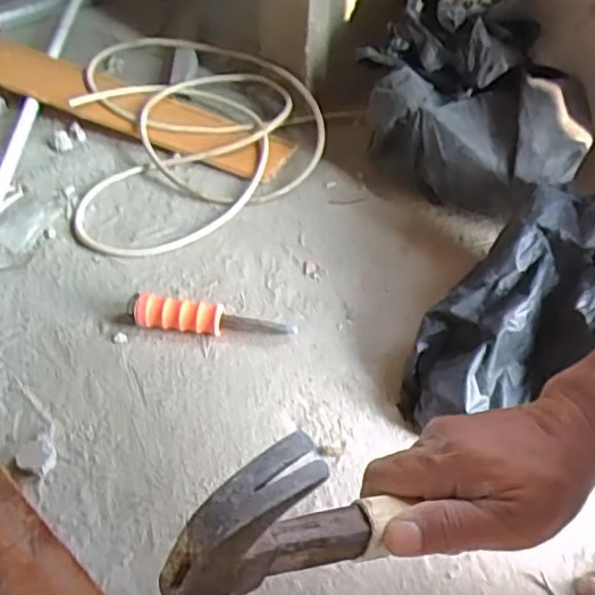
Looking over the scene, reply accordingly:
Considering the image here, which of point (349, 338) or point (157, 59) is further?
point (157, 59)

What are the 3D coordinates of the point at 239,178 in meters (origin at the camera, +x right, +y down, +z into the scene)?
(-0.075, -0.153, 0.847)

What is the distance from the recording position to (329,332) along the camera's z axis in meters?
0.703

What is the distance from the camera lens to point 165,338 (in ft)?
2.225

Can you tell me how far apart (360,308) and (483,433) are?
1.311ft

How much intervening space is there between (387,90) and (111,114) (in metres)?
0.368

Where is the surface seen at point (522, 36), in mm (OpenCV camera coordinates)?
(282, -326, 809)

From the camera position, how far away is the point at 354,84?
917 millimetres

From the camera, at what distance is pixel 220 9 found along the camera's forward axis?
1.129m

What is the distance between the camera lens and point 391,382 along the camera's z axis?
0.664m

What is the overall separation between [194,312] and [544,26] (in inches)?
23.24

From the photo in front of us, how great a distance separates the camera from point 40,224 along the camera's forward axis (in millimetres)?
767

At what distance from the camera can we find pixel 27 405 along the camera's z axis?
0.614m

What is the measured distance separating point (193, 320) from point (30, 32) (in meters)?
0.658

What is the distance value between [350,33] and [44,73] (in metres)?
0.421

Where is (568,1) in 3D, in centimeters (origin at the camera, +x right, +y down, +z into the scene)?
(34.1, -37.3, 81.3)

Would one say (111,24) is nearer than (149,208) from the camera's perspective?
No

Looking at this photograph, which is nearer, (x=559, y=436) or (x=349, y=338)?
(x=559, y=436)

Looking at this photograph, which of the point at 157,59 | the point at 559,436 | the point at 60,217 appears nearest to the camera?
the point at 559,436

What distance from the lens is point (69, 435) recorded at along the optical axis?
0.598 m

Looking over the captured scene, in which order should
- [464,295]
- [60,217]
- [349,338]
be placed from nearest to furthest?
[464,295] < [349,338] < [60,217]

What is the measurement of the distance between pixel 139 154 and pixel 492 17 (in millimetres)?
474

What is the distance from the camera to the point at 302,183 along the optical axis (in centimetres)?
84.3
